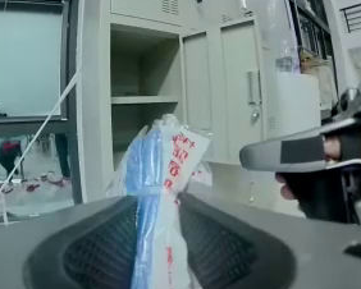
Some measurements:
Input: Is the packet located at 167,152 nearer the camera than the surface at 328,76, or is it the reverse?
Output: Closer: the packet located at 167,152
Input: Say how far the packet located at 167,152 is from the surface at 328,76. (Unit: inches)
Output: Straight line: 136.3 inches.
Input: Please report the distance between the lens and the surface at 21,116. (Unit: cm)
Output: Roughly 91.7 centimetres from the viewpoint.
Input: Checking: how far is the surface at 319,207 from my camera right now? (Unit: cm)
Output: 17.1 centimetres.
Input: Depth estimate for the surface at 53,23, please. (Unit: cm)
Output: I'd say 89.6 centimetres.
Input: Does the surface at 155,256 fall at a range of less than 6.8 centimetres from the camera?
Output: no
